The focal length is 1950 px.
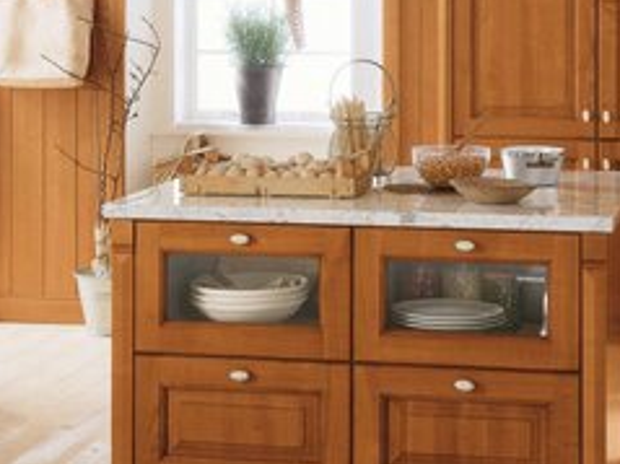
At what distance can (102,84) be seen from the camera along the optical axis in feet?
26.3

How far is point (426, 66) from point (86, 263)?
165 centimetres

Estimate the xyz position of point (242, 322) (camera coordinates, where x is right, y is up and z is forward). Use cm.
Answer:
(-17, -23, 492)

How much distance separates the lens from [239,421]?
16.2 ft

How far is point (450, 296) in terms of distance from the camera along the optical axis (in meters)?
4.85

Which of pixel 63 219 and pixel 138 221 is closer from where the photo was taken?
pixel 138 221

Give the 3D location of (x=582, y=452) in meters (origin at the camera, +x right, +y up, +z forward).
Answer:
(0.66, -0.53, 4.76)

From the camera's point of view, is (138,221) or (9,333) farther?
(9,333)

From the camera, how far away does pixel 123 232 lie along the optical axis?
4.95 metres

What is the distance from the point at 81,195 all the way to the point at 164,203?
317 cm

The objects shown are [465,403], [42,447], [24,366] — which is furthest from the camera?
[24,366]

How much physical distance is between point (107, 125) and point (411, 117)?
1.26 meters

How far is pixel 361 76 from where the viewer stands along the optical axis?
8400 mm

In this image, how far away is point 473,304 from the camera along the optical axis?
15.8 feet

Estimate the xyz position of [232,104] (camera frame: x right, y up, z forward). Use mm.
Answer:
(-350, 571, 8746)

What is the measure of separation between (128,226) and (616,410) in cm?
134

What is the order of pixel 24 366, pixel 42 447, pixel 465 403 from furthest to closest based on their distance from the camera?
pixel 24 366 → pixel 42 447 → pixel 465 403

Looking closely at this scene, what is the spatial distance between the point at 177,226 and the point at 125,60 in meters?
3.22

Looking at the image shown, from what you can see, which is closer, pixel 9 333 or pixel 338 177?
pixel 338 177

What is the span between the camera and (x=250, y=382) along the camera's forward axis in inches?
194

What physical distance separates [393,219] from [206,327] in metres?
0.55

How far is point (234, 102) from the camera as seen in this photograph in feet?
28.7

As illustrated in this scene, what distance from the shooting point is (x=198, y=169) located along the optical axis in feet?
16.9
